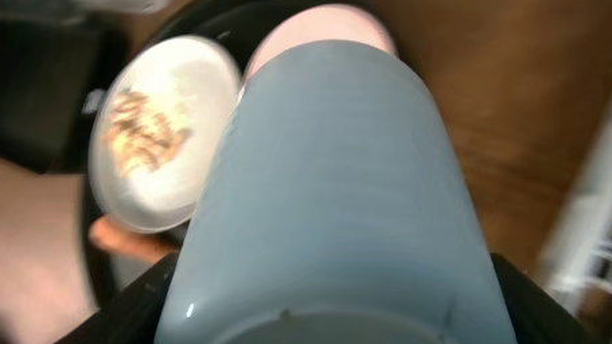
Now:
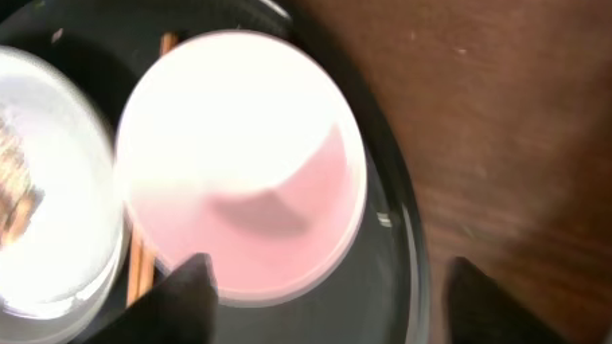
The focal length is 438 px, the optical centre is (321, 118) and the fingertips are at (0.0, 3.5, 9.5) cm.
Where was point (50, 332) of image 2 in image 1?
[171, 221]
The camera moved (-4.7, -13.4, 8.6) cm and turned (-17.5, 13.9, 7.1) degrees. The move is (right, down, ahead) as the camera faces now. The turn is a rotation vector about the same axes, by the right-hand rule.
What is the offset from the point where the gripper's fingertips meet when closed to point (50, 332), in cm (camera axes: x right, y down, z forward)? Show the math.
In image 1: (171, 221)
Lens distortion: small
With the camera's turn undone = (171, 221) rotated by (17.5, -13.9, -7.1) degrees = (53, 115)
Disparity in y = 115 − 332 = -217 px
Pixels from centre = 115 − 118 = -3 px
Depth = (focal length × move down − pixels from centre × move ahead) ÷ disparity = (438 × (-13.4) − (-3) × 8.6) ÷ (-217) = (-5869.2 − (-25.8)) ÷ (-217) = -5843.4 ÷ (-217) = 26.9 cm
Right of the camera ≈ -16.9 cm
Down from the camera ≈ 13.3 cm
From the fingertips = (right, down, depth) − fingertips = (-16.9, 13.3, 26.9) − (0.0, 3.5, 9.5) = (-16.9, 9.8, 17.4) cm
Between the fingers? no
